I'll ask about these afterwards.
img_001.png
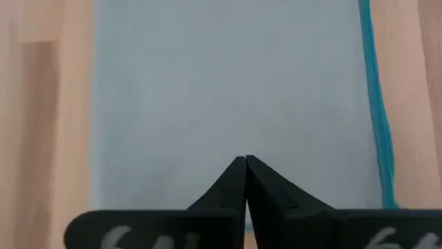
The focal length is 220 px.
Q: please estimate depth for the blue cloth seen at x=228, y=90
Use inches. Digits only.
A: 6.2
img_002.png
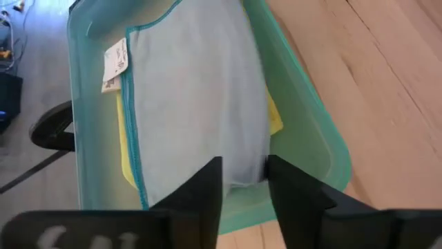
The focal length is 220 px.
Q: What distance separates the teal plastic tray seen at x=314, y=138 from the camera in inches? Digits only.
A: 6.2
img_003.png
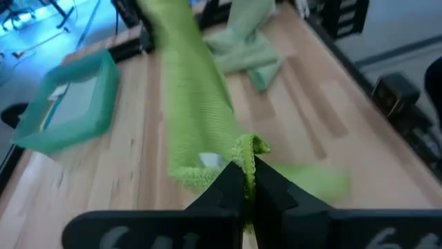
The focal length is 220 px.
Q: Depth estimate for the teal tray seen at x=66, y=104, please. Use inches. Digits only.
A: 22.0
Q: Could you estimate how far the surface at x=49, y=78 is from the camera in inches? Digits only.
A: 24.4
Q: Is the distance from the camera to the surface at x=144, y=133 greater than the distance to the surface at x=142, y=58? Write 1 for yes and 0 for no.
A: 0
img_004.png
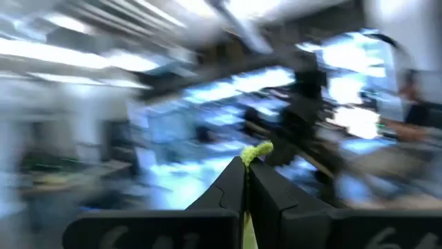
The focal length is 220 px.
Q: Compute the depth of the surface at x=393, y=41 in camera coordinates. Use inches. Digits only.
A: 104.2
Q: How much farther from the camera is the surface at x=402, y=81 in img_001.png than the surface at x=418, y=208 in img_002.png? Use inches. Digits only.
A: 0.8
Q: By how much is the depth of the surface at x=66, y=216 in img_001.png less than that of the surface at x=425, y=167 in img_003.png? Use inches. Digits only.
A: 4.6
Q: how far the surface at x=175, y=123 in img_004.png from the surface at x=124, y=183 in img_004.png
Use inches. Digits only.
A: 50.0
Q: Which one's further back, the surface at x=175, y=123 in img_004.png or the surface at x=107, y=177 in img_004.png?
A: surface at x=175, y=123 in img_004.png
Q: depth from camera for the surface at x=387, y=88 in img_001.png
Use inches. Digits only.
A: 5.9
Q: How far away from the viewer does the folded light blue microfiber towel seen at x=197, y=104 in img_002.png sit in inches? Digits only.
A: 6.8
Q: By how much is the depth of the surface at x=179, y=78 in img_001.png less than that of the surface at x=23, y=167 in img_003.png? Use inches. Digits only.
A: 13.1
